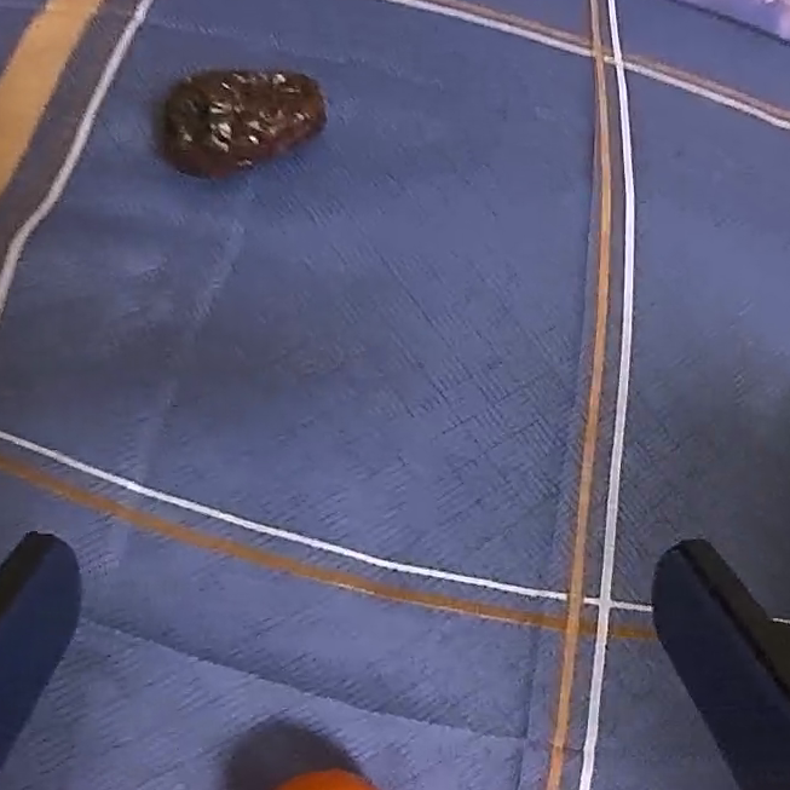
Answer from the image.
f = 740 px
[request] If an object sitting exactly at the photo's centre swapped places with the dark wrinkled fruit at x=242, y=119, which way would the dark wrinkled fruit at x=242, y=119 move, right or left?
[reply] right
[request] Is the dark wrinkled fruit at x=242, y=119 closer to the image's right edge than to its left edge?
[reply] no
